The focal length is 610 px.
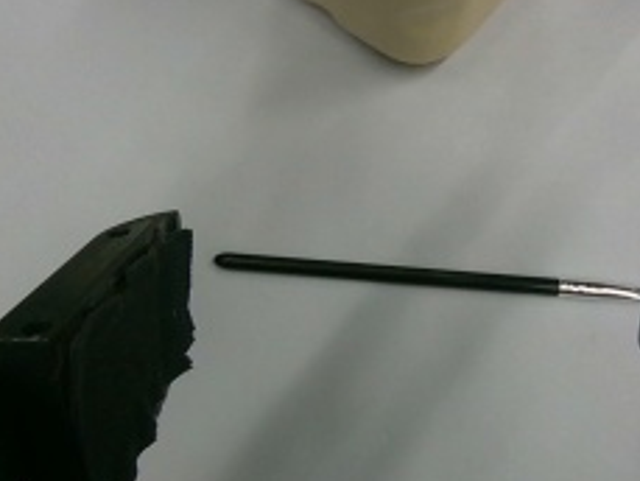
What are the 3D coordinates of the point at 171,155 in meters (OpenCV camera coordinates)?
(-0.054, -0.031, 0.226)

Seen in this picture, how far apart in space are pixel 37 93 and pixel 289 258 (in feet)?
0.39

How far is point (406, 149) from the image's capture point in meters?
0.21

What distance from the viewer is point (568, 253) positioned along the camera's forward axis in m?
0.20

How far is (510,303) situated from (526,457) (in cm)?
4.8

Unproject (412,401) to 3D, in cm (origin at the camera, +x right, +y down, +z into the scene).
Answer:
(3.0, 5.2, 19.5)

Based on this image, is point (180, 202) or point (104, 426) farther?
point (180, 202)

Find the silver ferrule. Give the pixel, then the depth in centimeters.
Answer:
[599, 289], 19.4 centimeters

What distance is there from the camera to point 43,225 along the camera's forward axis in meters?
0.23

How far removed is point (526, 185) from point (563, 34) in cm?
6.1

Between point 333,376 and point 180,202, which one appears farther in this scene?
point 180,202

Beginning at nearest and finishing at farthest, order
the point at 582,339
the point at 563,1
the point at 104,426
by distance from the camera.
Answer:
the point at 104,426
the point at 582,339
the point at 563,1

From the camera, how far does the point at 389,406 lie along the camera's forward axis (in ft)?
0.64

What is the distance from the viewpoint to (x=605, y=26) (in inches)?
8.50

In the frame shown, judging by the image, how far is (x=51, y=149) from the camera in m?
0.23

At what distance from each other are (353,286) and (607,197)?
3.64 inches

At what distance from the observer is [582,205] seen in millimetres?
202

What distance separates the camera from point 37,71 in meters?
0.24

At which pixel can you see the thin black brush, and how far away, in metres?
(398, 272), 0.204 metres
